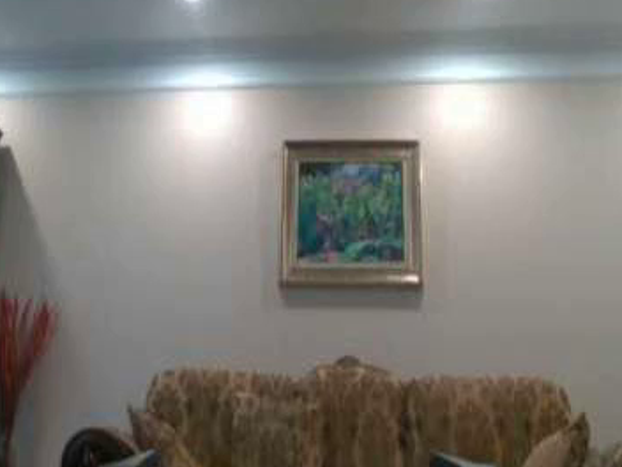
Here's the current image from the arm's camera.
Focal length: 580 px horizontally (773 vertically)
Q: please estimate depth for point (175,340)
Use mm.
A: 3111 millimeters.
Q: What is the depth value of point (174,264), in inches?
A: 127 inches.
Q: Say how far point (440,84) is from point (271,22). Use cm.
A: 103 centimeters.
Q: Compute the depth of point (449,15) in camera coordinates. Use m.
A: 3.39 meters.
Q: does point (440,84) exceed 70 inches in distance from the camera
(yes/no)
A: Yes.
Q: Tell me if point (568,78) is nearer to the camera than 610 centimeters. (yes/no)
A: Yes.
